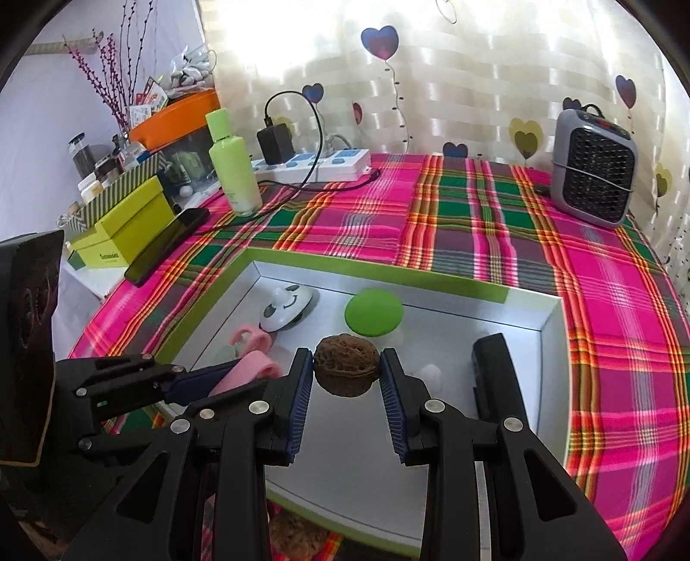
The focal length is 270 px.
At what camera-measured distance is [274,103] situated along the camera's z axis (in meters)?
0.445

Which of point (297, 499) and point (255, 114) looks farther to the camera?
point (255, 114)

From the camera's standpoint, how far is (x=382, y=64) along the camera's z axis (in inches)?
12.28

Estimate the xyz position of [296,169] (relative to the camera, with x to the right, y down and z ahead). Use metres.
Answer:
(-0.071, -0.179, 0.366)

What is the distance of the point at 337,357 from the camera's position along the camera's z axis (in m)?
0.110

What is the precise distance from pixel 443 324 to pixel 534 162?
15.53 inches

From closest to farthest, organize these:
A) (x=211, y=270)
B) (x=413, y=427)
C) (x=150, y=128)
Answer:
1. (x=413, y=427)
2. (x=211, y=270)
3. (x=150, y=128)

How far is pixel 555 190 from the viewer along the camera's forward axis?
0.727 feet

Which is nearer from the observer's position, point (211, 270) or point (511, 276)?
point (511, 276)

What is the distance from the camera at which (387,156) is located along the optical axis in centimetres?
40.4

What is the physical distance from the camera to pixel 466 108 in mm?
327

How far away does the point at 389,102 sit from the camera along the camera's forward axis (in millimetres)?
366

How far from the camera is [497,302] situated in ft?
0.470

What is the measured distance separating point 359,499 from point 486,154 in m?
0.497

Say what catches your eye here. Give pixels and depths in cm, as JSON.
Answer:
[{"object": "black case", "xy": [496, 379], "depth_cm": 10.8}, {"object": "brown walnut", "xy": [346, 371], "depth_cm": 10.7}]

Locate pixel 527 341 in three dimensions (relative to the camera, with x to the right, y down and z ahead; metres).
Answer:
(0.121, 0.034, 0.141)

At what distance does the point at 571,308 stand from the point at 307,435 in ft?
0.682

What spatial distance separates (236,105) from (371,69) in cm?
29.6
